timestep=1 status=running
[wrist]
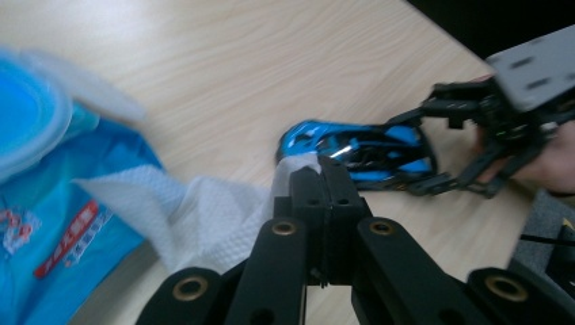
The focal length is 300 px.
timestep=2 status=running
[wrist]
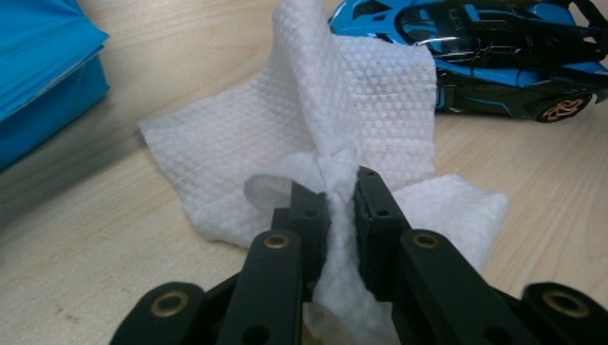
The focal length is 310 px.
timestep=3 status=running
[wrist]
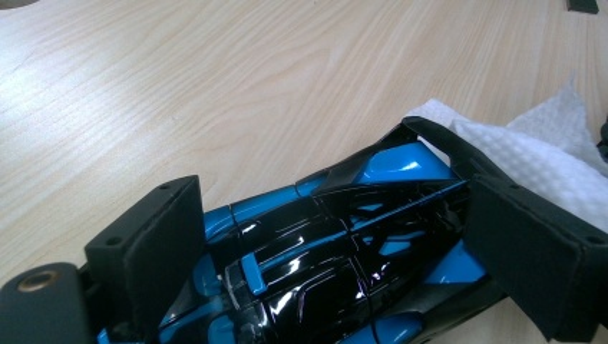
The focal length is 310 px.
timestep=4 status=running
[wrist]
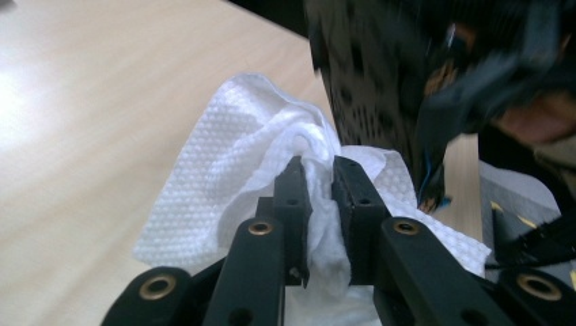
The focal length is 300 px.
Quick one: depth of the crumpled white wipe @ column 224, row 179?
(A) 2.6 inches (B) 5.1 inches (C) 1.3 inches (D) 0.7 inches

B

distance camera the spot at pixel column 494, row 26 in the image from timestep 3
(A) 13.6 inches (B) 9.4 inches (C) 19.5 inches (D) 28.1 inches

B

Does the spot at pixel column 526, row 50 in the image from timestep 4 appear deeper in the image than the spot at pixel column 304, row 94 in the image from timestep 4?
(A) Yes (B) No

B

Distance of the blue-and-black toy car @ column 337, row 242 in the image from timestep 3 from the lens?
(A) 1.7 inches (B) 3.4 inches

B

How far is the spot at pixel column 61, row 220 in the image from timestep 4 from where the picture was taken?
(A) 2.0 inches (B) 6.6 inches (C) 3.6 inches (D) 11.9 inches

B

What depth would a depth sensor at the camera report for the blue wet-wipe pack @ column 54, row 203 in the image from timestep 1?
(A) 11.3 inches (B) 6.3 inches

B

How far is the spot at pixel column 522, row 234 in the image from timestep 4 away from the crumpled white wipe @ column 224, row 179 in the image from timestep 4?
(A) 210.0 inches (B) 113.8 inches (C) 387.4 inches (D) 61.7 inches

D

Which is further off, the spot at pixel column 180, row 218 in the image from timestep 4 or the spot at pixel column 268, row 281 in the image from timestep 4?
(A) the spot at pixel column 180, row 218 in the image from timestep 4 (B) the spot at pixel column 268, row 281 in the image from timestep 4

A

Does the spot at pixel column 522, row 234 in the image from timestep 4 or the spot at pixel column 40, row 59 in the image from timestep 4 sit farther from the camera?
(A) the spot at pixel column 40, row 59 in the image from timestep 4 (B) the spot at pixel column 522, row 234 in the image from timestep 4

B

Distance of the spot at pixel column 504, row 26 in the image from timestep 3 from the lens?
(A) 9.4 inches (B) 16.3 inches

A

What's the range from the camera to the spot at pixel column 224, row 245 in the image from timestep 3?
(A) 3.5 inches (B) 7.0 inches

A

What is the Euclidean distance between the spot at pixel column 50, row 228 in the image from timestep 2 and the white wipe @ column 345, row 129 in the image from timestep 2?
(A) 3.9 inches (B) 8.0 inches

A

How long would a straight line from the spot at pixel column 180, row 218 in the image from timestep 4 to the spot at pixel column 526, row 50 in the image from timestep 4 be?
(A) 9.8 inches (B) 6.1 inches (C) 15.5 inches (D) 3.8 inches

B

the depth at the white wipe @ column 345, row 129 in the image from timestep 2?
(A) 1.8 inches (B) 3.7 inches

B

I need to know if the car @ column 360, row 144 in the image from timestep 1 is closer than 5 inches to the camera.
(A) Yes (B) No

B

